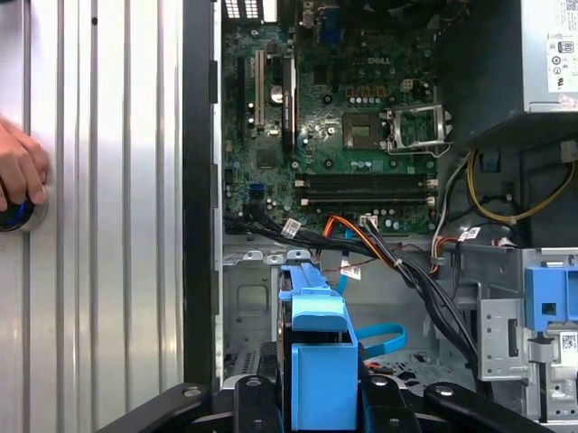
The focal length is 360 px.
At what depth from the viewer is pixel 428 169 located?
0.413 meters

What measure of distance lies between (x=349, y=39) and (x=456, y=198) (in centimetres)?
22.5

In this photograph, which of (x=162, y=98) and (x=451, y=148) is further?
(x=162, y=98)

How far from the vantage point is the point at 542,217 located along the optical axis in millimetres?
385

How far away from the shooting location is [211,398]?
0.109 metres

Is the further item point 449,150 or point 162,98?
point 162,98

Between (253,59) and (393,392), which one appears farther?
(253,59)

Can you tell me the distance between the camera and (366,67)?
0.415 m

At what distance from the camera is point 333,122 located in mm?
413

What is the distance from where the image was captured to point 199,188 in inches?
9.88

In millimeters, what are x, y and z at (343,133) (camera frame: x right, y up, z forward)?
(65, 100, 411)

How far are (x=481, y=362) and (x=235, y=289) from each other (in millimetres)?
260

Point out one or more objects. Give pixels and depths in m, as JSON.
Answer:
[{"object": "blue carrier", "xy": [316, 362], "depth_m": 0.112}]

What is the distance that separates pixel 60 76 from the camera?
16.87 inches

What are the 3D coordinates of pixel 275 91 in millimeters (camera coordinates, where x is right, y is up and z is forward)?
(-13, 147, 406)

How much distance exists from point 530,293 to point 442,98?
24.4 centimetres

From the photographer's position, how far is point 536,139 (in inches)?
13.92

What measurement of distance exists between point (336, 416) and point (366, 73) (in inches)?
15.35
